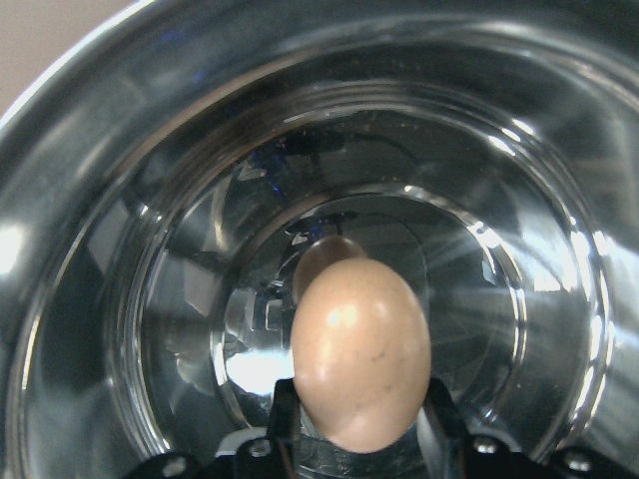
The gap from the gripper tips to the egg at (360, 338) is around 4.3 cm.
